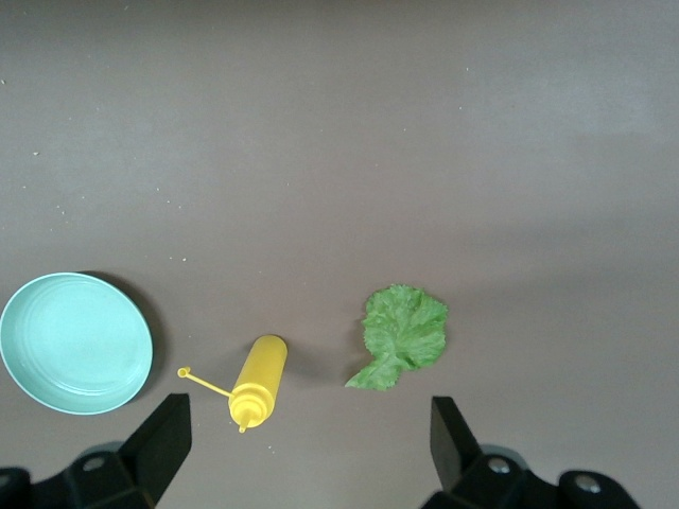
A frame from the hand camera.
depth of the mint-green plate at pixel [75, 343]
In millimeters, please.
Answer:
553 mm.
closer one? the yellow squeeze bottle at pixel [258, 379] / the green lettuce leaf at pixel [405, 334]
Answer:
The yellow squeeze bottle.
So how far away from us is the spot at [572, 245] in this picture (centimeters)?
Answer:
53 cm.
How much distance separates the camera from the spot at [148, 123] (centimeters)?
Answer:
51 cm.
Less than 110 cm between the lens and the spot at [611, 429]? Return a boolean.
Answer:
True
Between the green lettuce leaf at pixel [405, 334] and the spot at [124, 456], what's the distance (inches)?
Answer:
18 in.
